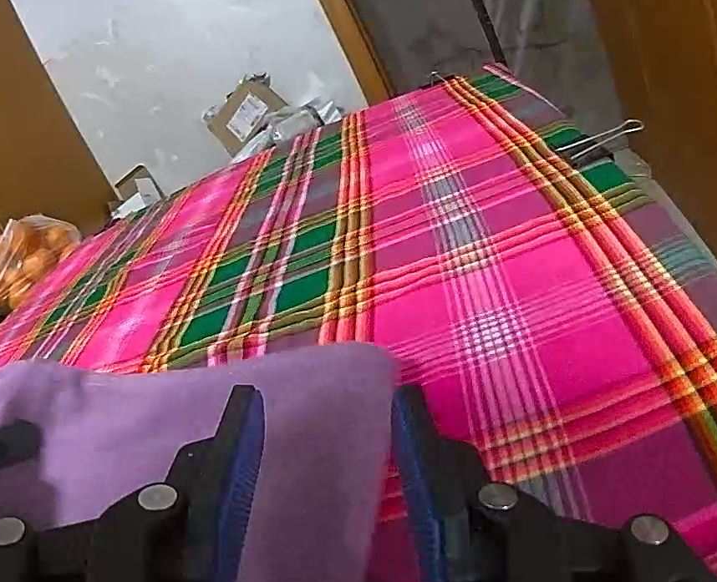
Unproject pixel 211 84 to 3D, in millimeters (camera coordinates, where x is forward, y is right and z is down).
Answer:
(1454, -451, -638)

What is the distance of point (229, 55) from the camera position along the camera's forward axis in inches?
55.07

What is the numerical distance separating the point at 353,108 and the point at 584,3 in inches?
36.26

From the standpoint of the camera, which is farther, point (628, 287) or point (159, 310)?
point (159, 310)

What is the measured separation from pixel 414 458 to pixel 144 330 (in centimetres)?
34.1

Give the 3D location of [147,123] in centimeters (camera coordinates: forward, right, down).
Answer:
(153.2, -69.6, -55.3)

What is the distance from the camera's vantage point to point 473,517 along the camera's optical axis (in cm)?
7.5

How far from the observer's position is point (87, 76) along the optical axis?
143.8cm

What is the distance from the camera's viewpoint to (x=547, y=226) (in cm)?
26.8

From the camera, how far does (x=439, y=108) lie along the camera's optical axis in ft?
1.781

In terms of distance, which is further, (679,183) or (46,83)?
(46,83)

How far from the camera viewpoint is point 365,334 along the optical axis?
0.258m

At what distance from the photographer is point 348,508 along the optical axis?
0.143m

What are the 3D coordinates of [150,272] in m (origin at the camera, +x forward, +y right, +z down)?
(0.489, -0.210, -0.017)

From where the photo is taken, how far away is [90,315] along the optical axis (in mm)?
471

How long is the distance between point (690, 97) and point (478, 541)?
1233mm

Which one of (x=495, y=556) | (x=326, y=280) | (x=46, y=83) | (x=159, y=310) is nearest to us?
(x=495, y=556)

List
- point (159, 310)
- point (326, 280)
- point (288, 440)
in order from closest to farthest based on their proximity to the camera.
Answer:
point (288, 440) → point (326, 280) → point (159, 310)

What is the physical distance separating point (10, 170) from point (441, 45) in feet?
4.701

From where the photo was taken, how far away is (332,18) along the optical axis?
1314 millimetres

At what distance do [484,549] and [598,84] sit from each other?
1921 mm

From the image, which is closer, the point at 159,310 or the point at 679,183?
the point at 159,310

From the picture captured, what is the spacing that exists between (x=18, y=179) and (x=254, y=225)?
118.6cm
